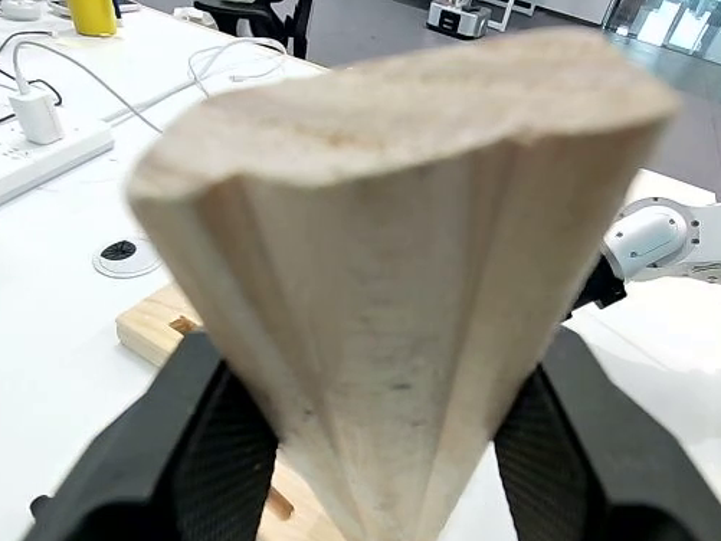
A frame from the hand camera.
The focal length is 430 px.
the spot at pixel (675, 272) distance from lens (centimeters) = 33
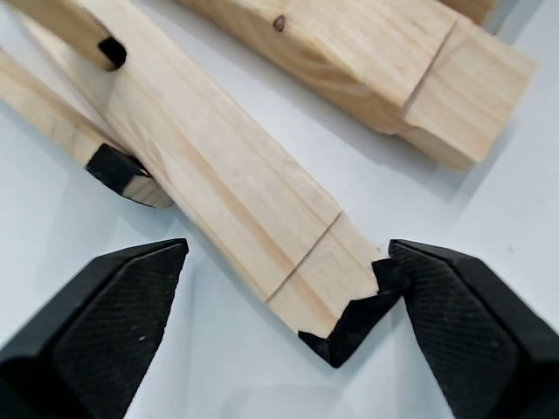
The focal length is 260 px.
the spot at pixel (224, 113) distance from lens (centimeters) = 10
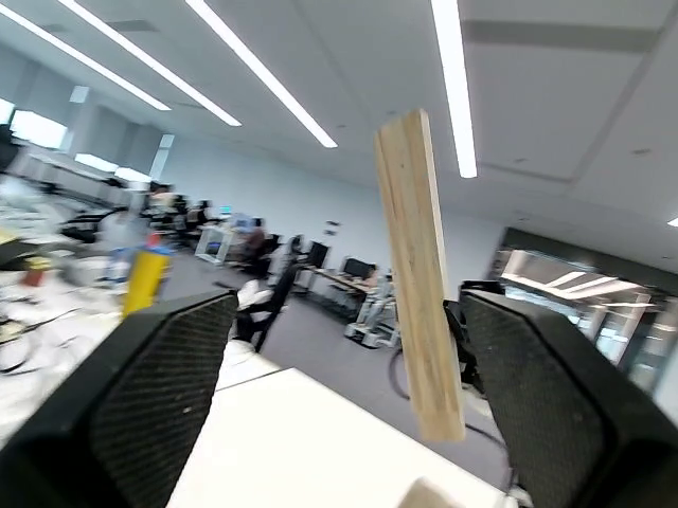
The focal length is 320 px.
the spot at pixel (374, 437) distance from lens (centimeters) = 74
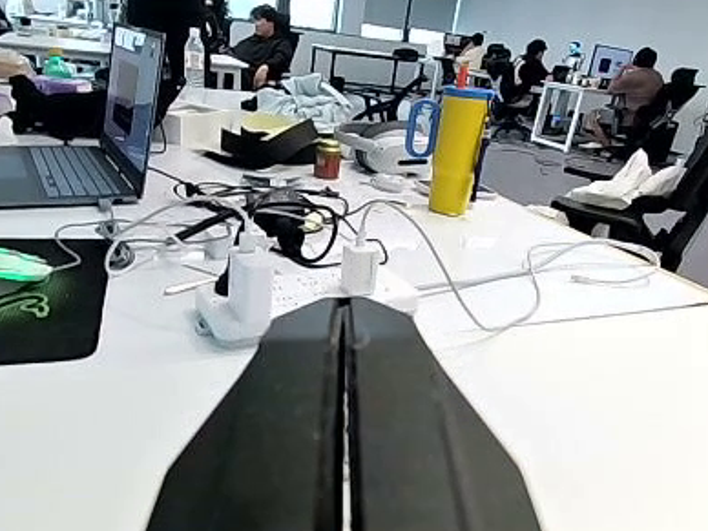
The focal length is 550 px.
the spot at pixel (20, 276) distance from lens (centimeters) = 53
